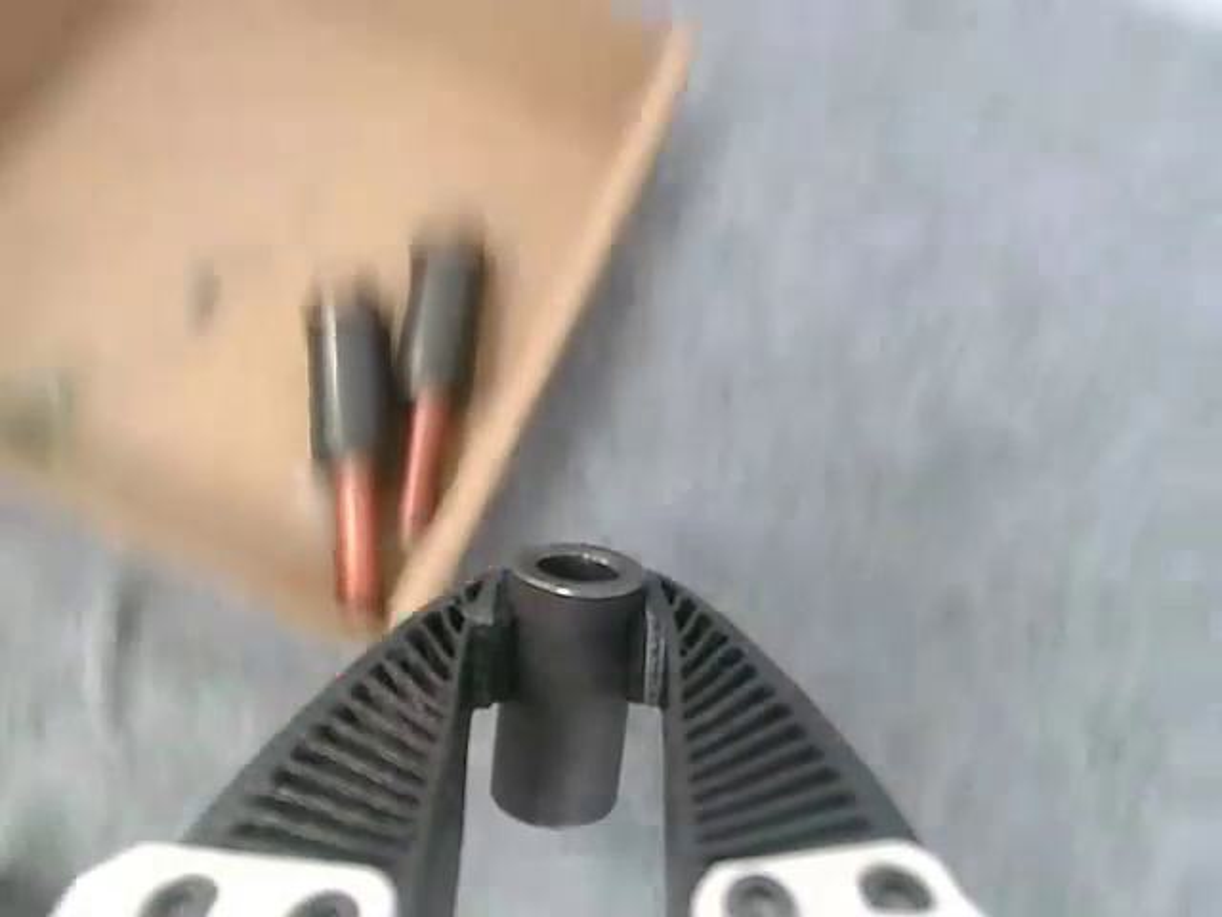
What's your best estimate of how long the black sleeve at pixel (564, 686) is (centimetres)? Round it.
4 cm

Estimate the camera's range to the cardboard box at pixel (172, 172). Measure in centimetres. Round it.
24 cm

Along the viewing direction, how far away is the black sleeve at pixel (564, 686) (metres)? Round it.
0.11 m

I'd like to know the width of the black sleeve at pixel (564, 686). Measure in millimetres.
17 mm

